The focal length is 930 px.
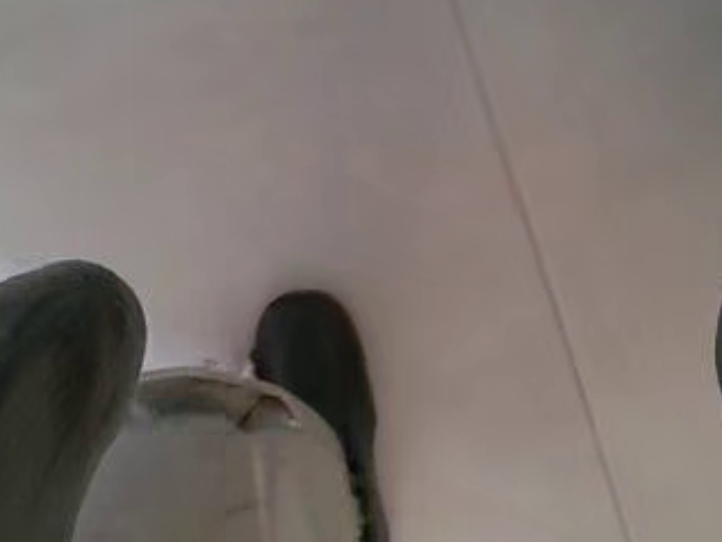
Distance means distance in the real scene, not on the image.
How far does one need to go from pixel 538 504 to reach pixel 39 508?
585 millimetres

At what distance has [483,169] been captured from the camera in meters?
0.625

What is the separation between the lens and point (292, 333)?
2.000 ft

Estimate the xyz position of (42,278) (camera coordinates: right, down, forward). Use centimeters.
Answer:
(-3.2, 0.1, 9.2)

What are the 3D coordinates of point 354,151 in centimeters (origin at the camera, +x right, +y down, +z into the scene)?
(-0.5, -8.3, 63.2)

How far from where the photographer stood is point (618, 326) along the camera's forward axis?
2.036 ft

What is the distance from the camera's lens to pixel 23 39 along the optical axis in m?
0.639

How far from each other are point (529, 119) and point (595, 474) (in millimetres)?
245

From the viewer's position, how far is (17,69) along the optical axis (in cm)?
64.0

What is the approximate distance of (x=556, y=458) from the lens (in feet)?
2.055

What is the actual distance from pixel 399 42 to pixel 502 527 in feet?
1.110

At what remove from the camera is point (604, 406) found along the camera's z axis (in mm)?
623

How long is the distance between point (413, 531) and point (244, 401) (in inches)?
14.87

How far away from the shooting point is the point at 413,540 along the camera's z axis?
636 mm

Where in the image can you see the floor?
(212,94)

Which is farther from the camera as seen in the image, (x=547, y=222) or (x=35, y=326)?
(x=547, y=222)

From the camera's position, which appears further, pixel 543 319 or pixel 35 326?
pixel 543 319

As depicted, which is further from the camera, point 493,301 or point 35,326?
point 493,301
